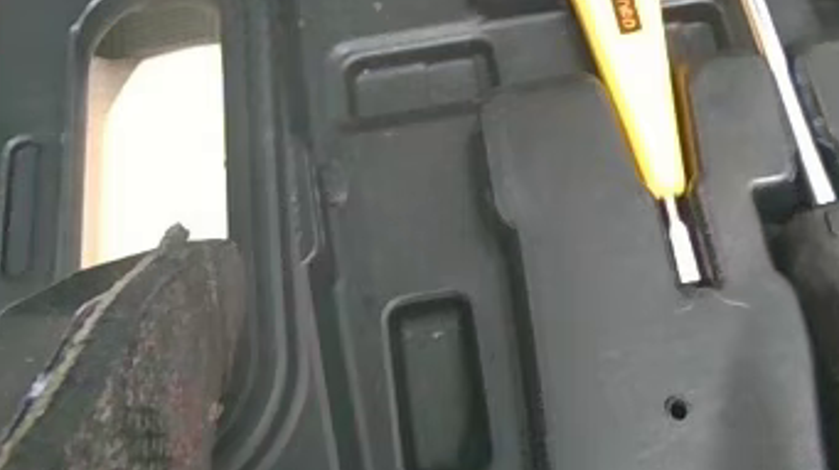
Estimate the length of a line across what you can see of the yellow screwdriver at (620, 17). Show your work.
Actual span ≈ 1.3 cm
Endpoints: (585, 29), (657, 5)
Span in the image = √((657 - 585)² + (29 - 5)²) = 76 px
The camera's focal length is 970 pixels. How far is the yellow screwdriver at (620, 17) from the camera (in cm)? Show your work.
Distance from the camera = focal length × actual span / span in the image = 970 × 1.3 / 76 = 16.6 cm
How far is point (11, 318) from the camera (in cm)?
7.1
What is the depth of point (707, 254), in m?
0.153
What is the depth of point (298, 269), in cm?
15.0
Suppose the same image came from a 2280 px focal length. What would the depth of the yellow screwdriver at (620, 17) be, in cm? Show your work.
Distance from the camera = focal length × actual span / span in the image = 2280 × 1.3 / 76 = 39.0 cm
